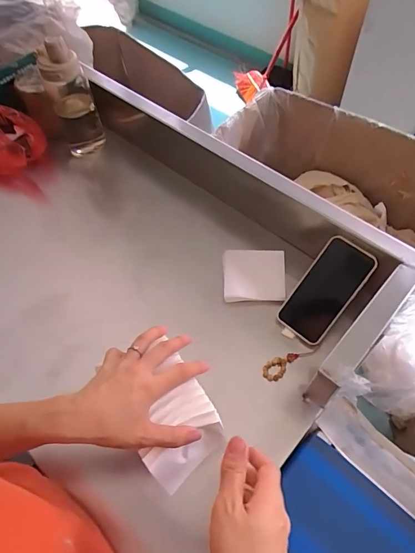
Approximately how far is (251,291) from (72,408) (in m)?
0.323

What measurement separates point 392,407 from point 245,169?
1009 millimetres

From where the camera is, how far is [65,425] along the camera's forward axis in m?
0.374

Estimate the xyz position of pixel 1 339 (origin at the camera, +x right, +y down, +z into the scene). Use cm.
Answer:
(-31.4, 9.6, 59.7)

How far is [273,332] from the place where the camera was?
587 millimetres

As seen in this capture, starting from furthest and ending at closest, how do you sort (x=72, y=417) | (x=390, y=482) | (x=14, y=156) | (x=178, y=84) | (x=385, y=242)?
(x=178, y=84) → (x=14, y=156) → (x=385, y=242) → (x=390, y=482) → (x=72, y=417)

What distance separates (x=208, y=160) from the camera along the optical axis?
70.2 centimetres

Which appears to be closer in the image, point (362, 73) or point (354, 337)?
point (354, 337)

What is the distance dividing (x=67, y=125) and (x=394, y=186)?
2.610 feet

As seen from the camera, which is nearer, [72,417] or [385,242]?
[72,417]

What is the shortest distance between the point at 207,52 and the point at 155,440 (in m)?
2.717

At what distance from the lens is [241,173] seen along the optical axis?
0.651 metres

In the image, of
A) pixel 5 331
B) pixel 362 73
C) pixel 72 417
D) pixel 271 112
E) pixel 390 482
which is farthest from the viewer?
pixel 362 73

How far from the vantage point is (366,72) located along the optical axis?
1629mm

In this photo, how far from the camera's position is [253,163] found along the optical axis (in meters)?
0.635

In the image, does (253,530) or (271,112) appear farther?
(271,112)

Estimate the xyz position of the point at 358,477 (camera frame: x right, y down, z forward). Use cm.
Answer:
(18.6, 24.8, 48.2)

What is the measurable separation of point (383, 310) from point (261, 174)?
10.89 inches

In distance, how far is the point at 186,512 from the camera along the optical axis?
2.455 feet

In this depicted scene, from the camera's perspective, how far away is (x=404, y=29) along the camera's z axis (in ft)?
4.593

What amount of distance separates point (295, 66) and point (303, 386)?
177.0 centimetres

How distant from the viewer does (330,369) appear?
45.2 cm

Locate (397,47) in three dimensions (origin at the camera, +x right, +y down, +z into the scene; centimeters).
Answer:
(71.3, -85.8, 146.7)
